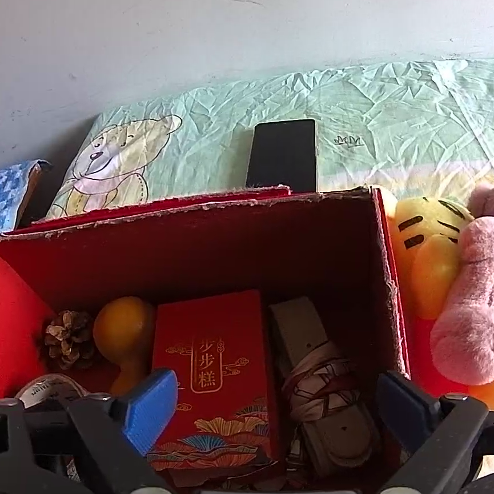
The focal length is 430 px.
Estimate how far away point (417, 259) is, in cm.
23.8
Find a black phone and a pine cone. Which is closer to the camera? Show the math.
Black phone: at (284, 154), depth ≈ 45.6 cm
Pine cone: at (69, 340), depth ≈ 32.0 cm
Comparison: 32.0 < 45.6
Answer: pine cone
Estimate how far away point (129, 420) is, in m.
0.091
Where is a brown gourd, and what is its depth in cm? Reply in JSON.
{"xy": [124, 337], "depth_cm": 30.1}
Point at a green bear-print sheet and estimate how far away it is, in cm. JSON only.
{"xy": [422, 117], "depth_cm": 48.0}
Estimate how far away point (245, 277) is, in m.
0.307
